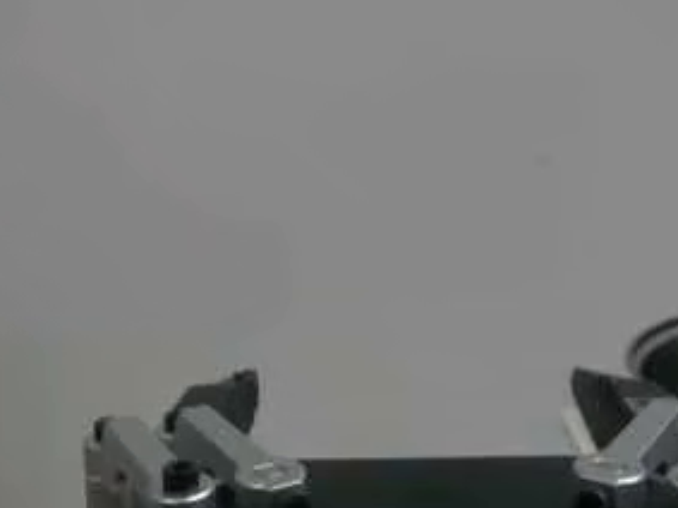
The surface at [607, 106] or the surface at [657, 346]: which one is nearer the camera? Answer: The surface at [657, 346] is the nearer one.
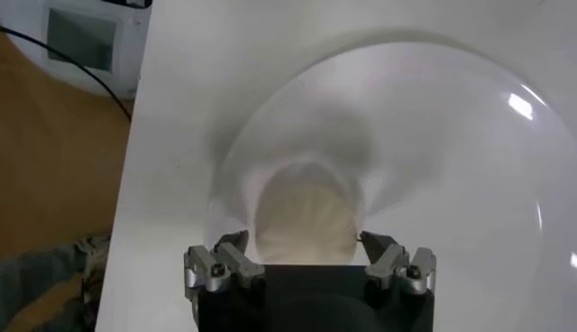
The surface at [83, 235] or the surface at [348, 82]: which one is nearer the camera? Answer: The surface at [348, 82] is the nearer one.
